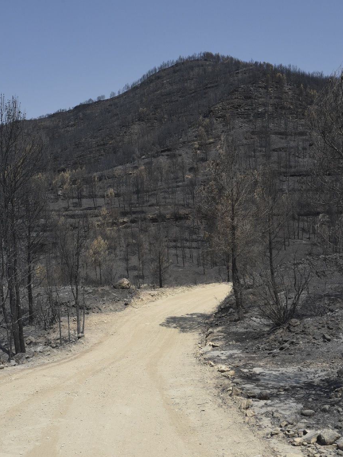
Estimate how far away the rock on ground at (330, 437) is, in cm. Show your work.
Endpoints: (317, 436), (340, 436)
Actual span ≈ 34.9 cm
Span in the image = 340 − 317 = 23 px
Focal length ≈ 390 px
Depth = focal length × actual span ÷ span in the image = 390 × 34.9 ÷ 23 = 591.8 cm
